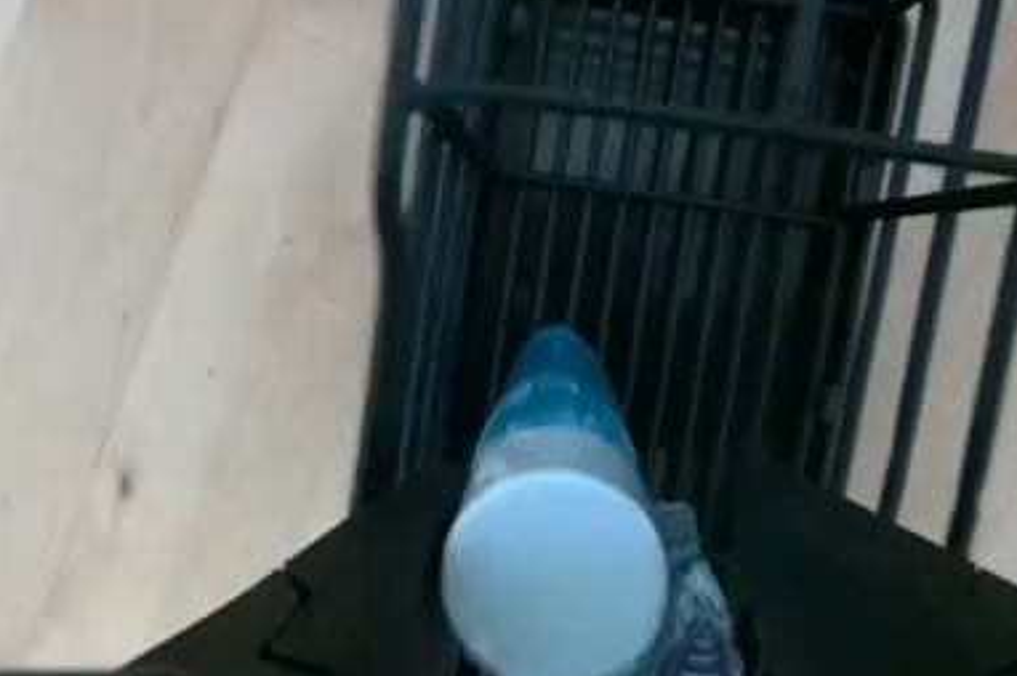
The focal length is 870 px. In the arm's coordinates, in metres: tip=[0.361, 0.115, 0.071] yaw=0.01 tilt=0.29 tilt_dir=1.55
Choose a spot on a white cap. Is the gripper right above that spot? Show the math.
White cap: pixel (555, 584)
Going straight down, the gripper lands at: (592, 488)
Error right in the image ≈ -0.007 m
Error up in the image ≈ -0.002 m
Image right, in the arm's axes = (cos(yaw), sin(yaw)) = (cos(0.01), sin(0.01)) = (1.000, 0.010)
Image up, in the arm's axes = (-sin(yaw), cos(yaw)) = (-0.010, 1.000)
Move = error right × image right + error up × image up = -0.007 × (1.000, 0.010) + (-0.002) × (-0.010, 1.000) = (-0.007, -0.002) m
Target = tip + move = (0.361, 0.115) + (-0.007, -0.002) = (0.354, 0.113) m
Distance to move = √((-0.007)² + (-0.002)²) = 0.007 m
Lined up (within 0.02 m)? 0.007 < 0.02, so yes
